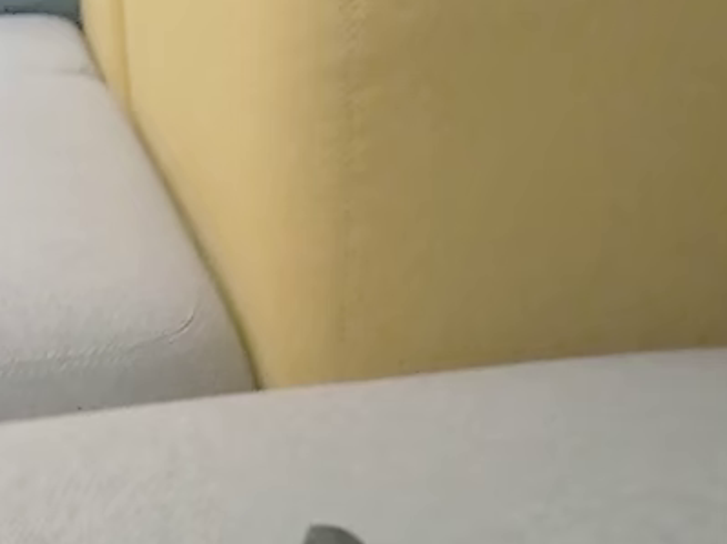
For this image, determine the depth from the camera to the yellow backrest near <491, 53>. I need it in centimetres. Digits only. 48.7
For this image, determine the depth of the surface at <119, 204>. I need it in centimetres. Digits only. 75.5
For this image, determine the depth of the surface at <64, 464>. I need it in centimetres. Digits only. 31.9
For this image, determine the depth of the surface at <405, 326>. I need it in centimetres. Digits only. 52.7
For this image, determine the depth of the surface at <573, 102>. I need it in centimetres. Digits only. 50.5
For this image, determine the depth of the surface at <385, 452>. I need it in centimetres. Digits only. 33.6
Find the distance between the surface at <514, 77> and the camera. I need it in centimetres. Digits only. 49.3
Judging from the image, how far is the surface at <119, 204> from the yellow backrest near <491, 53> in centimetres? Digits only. 37.1
